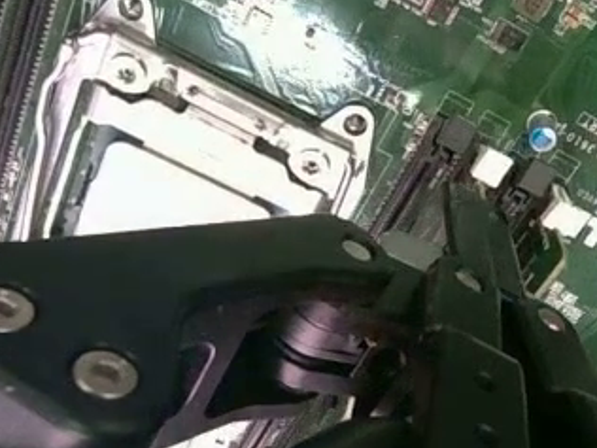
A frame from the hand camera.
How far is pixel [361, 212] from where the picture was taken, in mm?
189 millimetres.
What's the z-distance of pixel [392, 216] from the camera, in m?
0.187 metres.
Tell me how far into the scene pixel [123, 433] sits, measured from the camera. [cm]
7.2 centimetres.
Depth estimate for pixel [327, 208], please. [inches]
7.4 inches.
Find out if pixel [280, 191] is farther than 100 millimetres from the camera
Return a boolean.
True
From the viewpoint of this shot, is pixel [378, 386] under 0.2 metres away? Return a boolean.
True
